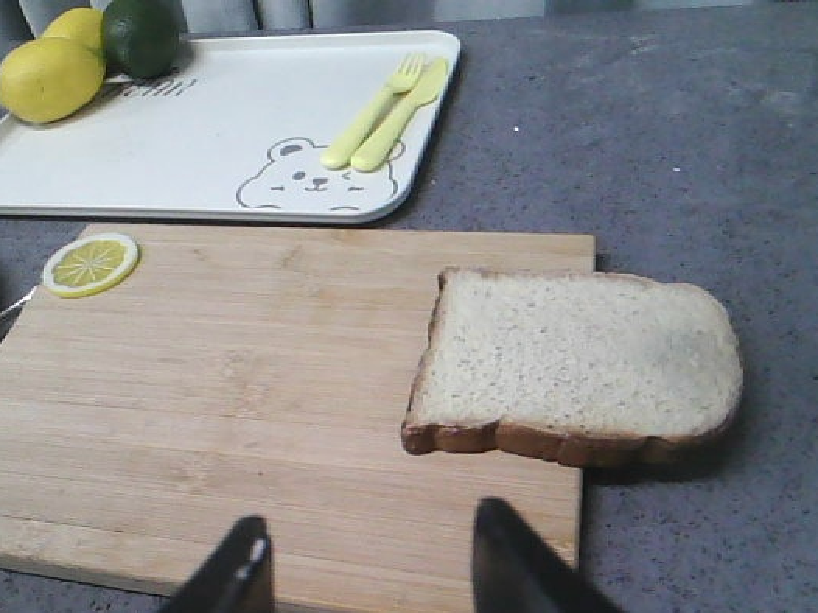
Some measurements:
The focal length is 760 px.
object width the bread @ column 594, row 369 (centimetres) = 13.4
the white bear tray @ column 215, row 140 distance from the bread @ column 594, row 369 (centimetres) = 38.4
the bread @ column 594, row 369 or the white bear tray @ column 215, row 140 farther away = white bear tray
